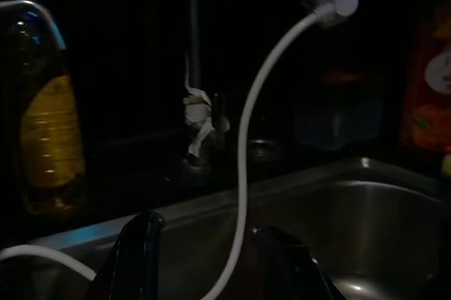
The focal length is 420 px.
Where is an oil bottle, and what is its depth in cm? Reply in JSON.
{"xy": [39, 100], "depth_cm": 48.0}
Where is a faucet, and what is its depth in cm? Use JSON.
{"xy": [213, 128], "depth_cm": 52.6}
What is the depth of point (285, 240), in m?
0.096
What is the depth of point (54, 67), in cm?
47.1
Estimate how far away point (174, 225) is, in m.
0.525
